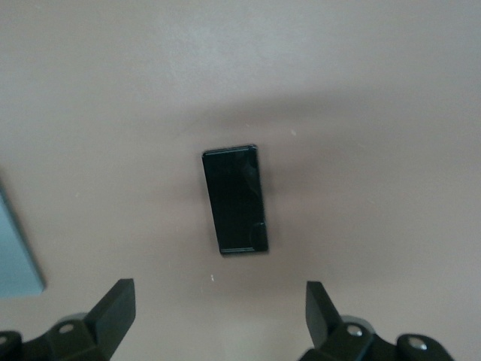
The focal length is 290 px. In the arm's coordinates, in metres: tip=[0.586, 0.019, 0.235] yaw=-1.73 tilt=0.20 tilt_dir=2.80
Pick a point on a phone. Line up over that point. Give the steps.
Phone: pixel (231, 168)
Going straight down, the gripper lands at: (238, 172)
Offset right in the image ≈ -0.010 m
Offset up in the image ≈ 0.004 m
Image right, in the arm's axes = (cos(yaw), sin(yaw)) = (cos(-1.73), sin(-1.73)) = (-0.159, -0.987)
Image up, in the arm's axes = (-sin(yaw), cos(yaw)) = (0.987, -0.159)
Move = offset right × image right + offset up × image up = -0.010 × (-0.159, -0.987) + 0.004 × (0.987, -0.159) = (0.006, 0.009) m
Goal = tip + move = (0.586, 0.019) + (0.006, 0.009) = (0.592, 0.028) m
Length of the move = √(0.006² + 0.009²) = 0.011 m
Lined up before moving (within 0.02 m)? 0.011 < 0.02, so yes
